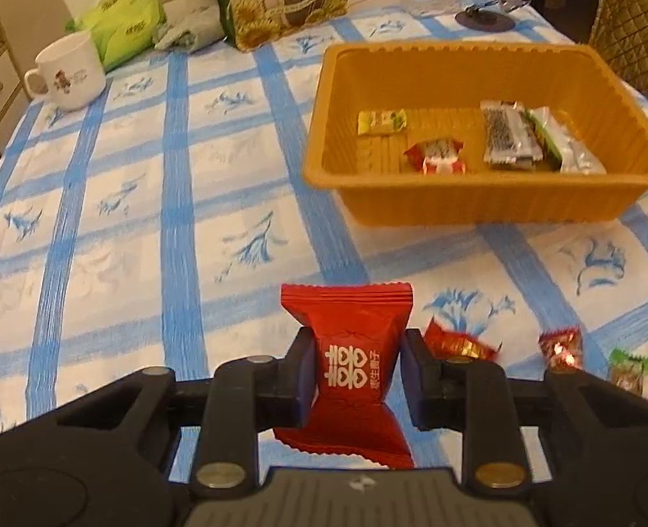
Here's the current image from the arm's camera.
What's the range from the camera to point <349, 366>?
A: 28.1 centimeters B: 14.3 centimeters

B

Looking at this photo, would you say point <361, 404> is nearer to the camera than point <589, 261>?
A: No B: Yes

B

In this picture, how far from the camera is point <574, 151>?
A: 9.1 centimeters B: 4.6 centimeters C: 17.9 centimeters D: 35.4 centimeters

D

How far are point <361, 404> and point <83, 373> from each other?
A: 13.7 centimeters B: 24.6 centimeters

B

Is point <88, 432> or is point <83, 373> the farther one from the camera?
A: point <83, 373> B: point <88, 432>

A

